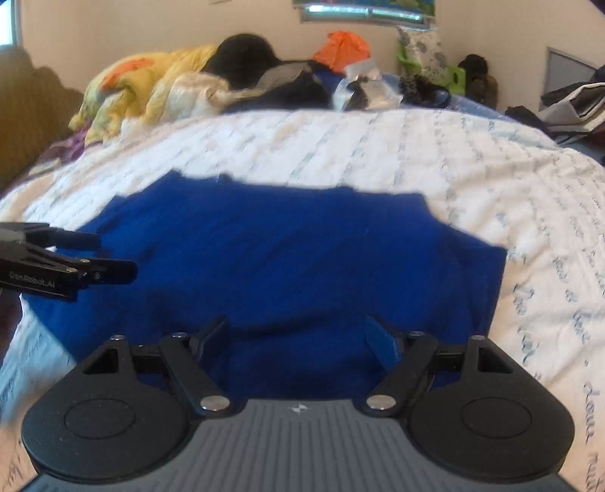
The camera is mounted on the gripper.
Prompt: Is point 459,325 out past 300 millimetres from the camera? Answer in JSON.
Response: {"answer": false}

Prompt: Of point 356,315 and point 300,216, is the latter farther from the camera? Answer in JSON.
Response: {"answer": true}

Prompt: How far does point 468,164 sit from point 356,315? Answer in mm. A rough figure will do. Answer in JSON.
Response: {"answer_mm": 336}

